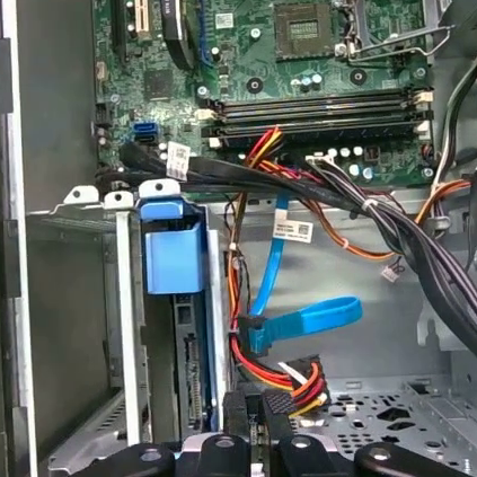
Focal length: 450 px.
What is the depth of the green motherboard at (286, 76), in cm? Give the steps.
Real span: about 24.2 cm
Edges: (96, 76), (429, 76)
Span in the image = 429 - 96 = 333 px
Distance from the camera = focal length * real span / span in the image = 450 * 24.2 / 333 = 32.7 cm
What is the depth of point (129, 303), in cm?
19.1
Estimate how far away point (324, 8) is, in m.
0.323
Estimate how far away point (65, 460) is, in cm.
19.7
